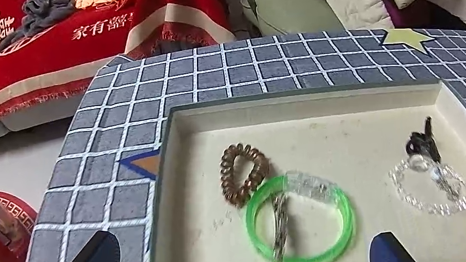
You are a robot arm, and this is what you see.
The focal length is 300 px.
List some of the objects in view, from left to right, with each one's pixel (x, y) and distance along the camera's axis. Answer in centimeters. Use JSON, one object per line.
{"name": "brown coiled hair tie", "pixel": [237, 196], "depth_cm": 21.9}
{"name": "black hair clip", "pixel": [424, 144], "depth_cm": 23.6}

